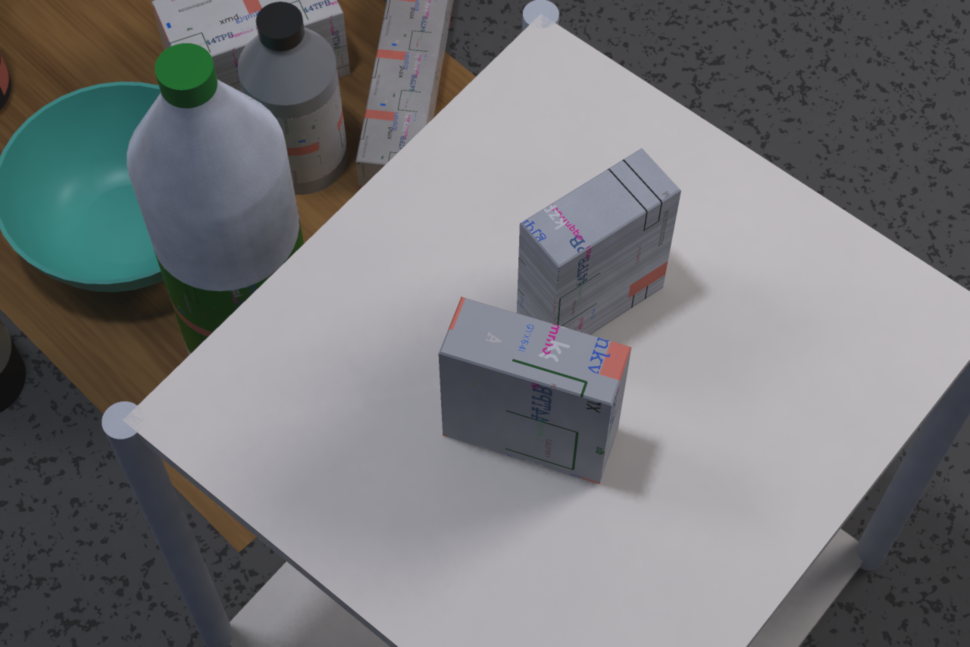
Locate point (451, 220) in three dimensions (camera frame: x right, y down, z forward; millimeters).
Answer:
(-16, -50, 809)

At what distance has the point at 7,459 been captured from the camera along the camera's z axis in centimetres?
109.7

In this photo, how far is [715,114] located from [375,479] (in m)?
0.57

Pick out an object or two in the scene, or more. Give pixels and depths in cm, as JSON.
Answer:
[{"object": "bottle", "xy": [298, 94], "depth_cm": 109.7}]

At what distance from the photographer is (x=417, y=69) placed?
1.20 metres

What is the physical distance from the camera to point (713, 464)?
0.75m

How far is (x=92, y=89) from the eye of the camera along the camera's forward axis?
1164 mm

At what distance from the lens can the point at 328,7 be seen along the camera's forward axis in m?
1.18

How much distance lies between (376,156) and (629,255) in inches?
18.15

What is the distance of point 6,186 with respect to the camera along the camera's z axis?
113.9 centimetres

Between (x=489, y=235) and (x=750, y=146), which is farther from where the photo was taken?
(x=750, y=146)

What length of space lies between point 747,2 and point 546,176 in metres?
0.52

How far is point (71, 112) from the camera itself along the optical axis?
1.17m

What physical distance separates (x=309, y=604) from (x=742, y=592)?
391 mm

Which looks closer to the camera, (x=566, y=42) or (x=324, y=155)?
(x=566, y=42)

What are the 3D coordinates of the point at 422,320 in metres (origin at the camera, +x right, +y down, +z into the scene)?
(-0.029, -0.001, 0.782)

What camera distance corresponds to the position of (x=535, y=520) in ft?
2.41

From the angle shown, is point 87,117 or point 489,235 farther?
point 87,117
